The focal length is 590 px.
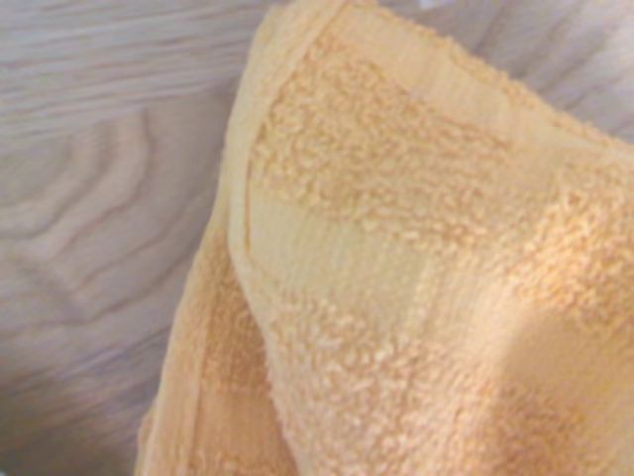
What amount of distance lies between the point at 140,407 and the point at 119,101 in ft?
0.26

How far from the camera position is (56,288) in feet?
0.49

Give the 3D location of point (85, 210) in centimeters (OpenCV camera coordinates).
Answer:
(-5.9, -0.8, 14.8)

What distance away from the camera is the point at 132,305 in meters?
0.15

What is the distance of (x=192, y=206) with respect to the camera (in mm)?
149

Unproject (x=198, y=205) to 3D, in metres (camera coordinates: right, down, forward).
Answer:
(-0.032, -0.009, 0.149)

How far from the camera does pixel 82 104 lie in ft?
0.47

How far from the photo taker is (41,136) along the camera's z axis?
0.473 feet

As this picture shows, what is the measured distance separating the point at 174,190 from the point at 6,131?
0.04 meters

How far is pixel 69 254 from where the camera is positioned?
149mm

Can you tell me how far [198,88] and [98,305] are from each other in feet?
0.20

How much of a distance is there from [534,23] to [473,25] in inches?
0.59

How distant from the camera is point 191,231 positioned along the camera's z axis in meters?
0.15

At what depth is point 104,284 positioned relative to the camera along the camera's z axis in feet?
0.50

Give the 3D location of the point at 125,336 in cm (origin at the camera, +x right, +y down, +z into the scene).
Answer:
(-5.1, 2.4, 15.4)

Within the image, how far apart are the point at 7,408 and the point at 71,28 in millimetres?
97

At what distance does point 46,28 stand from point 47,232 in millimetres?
49

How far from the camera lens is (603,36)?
14.7cm
